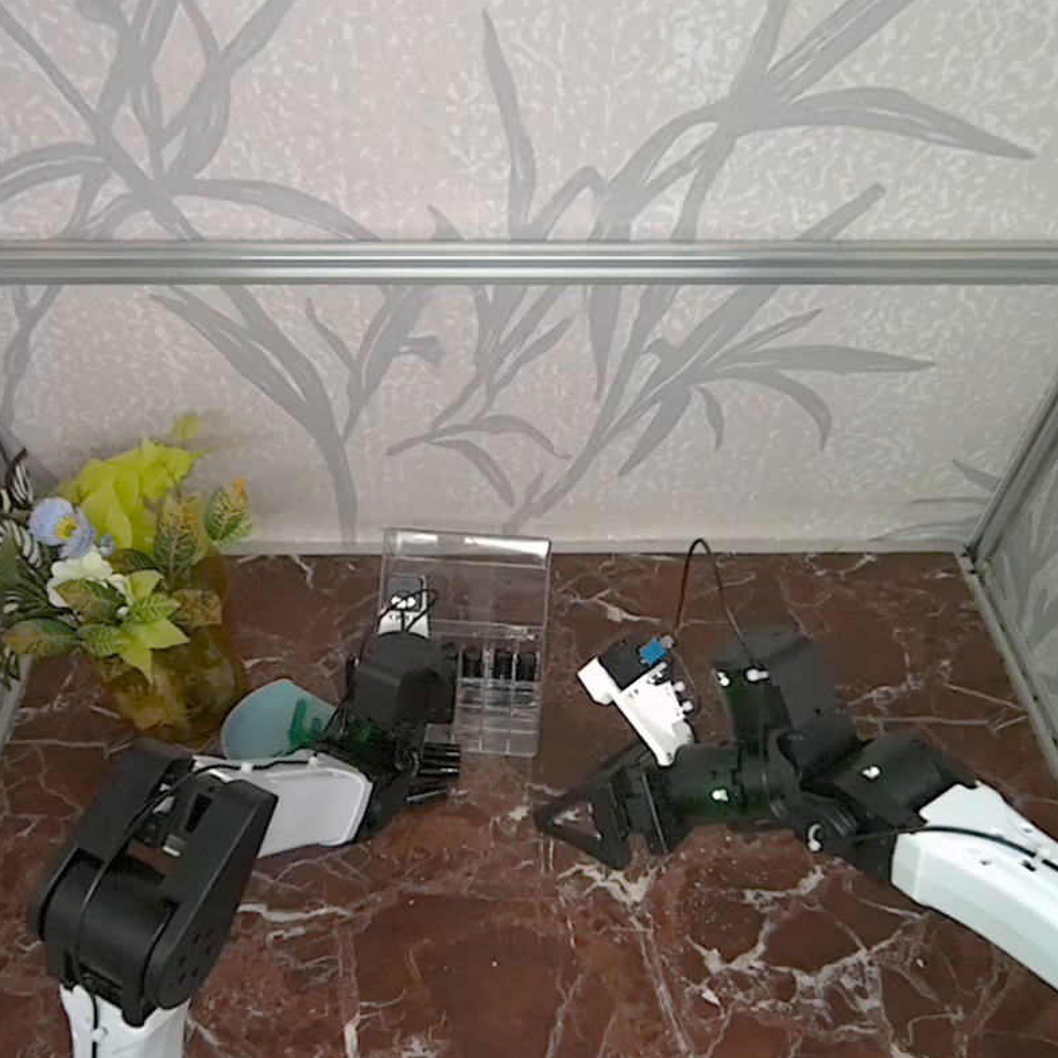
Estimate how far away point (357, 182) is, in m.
0.928
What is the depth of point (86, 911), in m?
0.530
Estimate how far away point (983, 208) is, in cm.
95.0
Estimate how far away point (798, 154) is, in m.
0.914
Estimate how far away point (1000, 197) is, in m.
0.944
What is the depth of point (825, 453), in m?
1.179
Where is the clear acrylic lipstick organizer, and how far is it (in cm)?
(493, 611), 117.2 cm
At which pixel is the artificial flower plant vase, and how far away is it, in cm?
(116, 564), 90.5 cm
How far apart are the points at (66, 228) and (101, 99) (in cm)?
13.4
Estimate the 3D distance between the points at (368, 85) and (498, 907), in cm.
74.6
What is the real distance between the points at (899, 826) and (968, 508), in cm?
82.8
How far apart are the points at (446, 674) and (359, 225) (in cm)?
44.3
